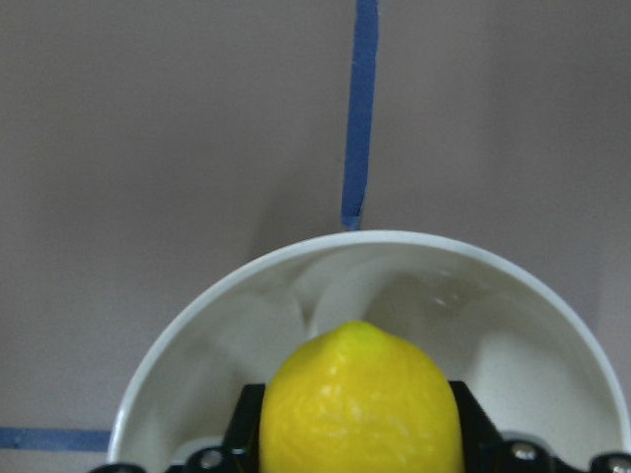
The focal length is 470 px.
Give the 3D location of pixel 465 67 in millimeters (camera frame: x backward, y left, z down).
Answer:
(-193, -62, -70)

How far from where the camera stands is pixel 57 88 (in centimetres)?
19.1

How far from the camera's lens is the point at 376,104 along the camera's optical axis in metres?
0.194

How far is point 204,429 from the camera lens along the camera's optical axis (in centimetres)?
17.9

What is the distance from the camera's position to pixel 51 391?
0.669 feet

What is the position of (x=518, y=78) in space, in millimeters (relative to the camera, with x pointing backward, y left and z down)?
(-193, -84, -65)

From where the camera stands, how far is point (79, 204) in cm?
19.6

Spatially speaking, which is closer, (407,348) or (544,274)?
(407,348)

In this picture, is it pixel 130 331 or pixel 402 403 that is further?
pixel 130 331

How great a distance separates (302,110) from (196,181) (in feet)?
0.174

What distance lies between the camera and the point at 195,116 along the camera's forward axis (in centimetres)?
19.3

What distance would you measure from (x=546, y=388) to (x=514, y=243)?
0.200ft

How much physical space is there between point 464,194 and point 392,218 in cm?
3.2

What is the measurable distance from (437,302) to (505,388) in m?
0.046

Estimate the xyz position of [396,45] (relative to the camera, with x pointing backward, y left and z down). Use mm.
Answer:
(-191, -33, -78)

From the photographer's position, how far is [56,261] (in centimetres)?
19.8

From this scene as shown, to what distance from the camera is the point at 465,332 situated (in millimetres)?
200

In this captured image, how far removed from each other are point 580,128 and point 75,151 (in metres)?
0.211

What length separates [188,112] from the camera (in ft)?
0.632

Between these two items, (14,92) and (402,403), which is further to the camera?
(14,92)

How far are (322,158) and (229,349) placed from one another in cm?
8.7
